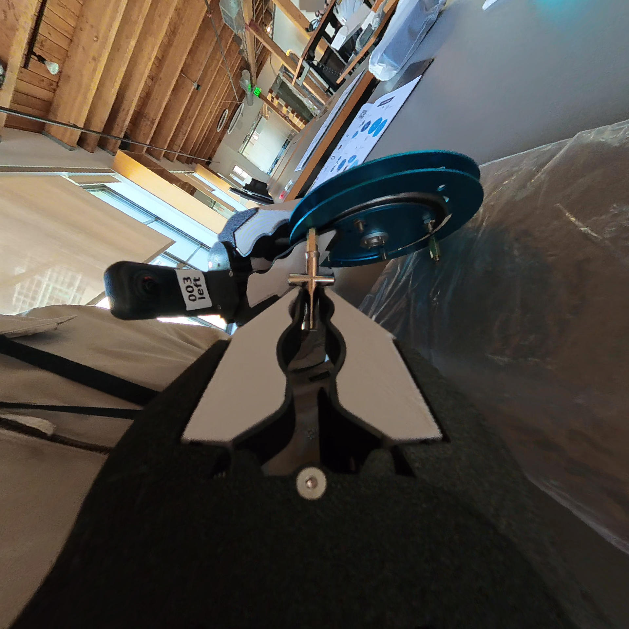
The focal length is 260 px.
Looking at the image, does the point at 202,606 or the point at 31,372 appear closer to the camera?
the point at 202,606

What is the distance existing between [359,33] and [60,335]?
11.557 ft

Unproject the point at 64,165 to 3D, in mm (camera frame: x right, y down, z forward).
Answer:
(-3020, -1791, 3182)

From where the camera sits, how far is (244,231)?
213 mm

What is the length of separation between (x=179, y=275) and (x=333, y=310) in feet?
0.598

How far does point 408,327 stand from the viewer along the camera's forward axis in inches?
7.43

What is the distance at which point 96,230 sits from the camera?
105.95 inches

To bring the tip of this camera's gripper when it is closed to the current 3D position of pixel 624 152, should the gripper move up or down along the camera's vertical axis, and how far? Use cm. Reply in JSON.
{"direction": "up", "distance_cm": 6.2}

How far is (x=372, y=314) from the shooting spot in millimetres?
231

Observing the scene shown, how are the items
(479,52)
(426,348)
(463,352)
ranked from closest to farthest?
(463,352) → (426,348) → (479,52)

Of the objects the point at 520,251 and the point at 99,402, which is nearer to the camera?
the point at 520,251

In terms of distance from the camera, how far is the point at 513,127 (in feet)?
0.646

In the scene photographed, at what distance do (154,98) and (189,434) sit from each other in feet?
21.592

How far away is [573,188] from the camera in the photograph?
138 mm

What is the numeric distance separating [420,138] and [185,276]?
31.8 cm

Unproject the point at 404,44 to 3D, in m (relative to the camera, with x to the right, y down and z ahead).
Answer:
(0.181, -0.547, 0.533)

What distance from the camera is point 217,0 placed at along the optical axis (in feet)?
16.081

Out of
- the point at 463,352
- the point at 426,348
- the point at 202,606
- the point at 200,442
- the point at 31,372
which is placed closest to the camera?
the point at 202,606

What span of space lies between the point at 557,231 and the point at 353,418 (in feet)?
0.489

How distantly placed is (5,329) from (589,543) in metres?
0.445

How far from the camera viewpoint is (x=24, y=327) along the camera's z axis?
276 mm

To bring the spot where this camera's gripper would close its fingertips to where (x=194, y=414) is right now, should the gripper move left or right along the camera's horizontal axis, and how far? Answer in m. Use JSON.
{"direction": "left", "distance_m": 0.031}

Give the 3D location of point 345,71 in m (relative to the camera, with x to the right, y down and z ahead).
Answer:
(0.313, -2.489, 2.700)

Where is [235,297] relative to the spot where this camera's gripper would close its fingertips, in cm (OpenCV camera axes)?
(-6.8, 0.1, 7.7)

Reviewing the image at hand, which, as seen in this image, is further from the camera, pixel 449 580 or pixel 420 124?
pixel 420 124

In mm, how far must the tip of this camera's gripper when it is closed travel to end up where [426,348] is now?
82

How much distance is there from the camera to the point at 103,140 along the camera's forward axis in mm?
4214
